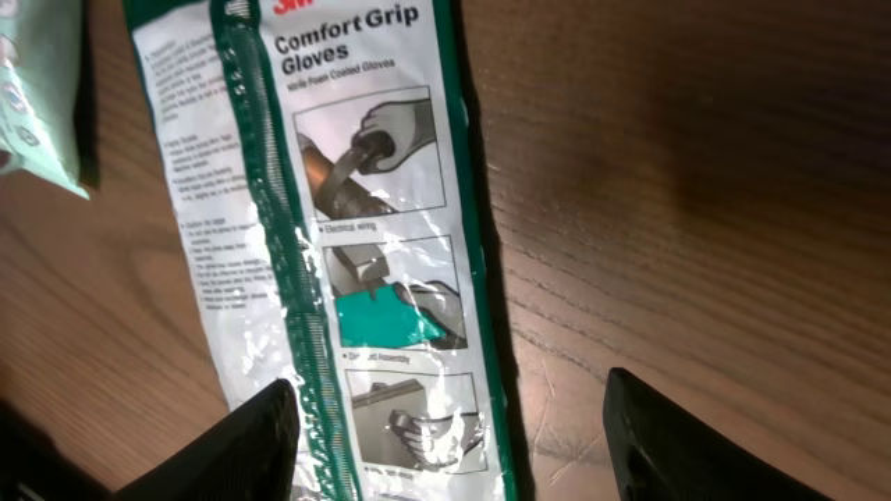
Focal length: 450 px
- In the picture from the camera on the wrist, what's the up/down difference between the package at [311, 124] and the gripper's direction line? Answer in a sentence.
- Viewed through the wrist-mounted camera, the package at [311, 124] is displaced vertically from the gripper's boresight by 0.046 m up.
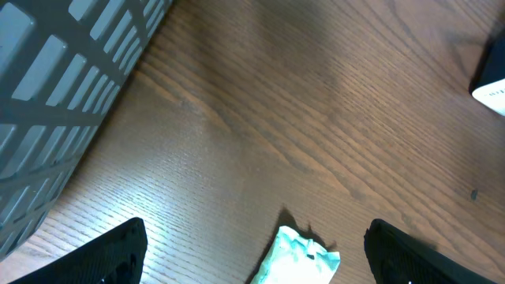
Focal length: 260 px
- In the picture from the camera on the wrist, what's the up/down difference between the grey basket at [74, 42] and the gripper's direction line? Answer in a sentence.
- Viewed through the wrist-mounted camera, the grey basket is displaced vertically from the gripper's boresight by 0.063 m up.
